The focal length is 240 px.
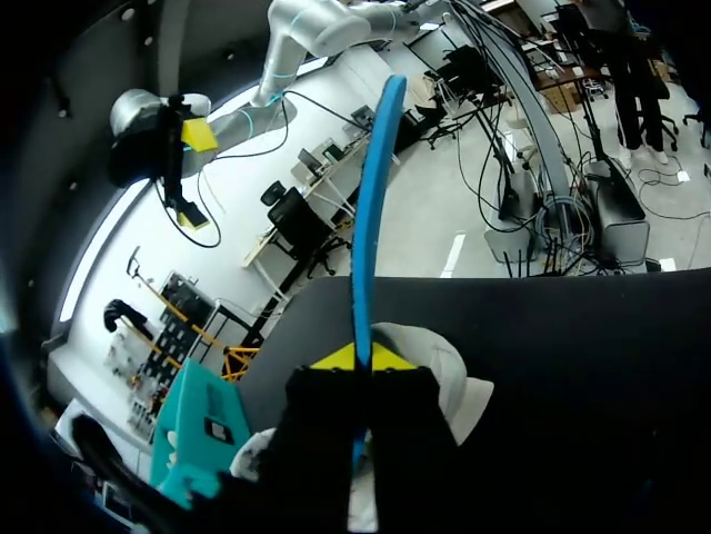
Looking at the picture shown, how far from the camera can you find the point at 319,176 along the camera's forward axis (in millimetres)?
3159

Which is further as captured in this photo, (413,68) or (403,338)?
(413,68)

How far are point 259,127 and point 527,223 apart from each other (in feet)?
3.245

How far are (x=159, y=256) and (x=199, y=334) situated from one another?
1.159 m

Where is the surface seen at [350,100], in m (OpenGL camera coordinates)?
(-0.212, 3.405, -4.096)

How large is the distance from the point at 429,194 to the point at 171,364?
355.8 centimetres

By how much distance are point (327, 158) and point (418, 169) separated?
4.372 feet

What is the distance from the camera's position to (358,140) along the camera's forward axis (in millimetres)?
3678

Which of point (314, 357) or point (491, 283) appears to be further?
point (314, 357)

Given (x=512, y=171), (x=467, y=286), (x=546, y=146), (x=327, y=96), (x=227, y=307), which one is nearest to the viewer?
(x=467, y=286)

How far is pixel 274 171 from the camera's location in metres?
3.212

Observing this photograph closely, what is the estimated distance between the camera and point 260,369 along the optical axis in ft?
1.628

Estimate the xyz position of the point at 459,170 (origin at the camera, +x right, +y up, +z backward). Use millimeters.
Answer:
(1060, 979, -2219)

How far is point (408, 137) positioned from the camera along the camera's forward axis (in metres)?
4.214

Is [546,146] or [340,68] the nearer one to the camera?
[546,146]

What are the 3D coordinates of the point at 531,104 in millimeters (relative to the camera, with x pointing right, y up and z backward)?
(500, 462, -423)

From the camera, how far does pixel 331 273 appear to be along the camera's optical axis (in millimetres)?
2597

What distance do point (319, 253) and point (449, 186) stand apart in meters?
1.726

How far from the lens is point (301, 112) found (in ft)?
11.487

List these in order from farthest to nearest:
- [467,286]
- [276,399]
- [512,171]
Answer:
1. [512,171]
2. [276,399]
3. [467,286]

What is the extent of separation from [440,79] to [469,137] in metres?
2.702

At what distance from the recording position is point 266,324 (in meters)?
3.010

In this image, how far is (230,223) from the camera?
278.9 cm
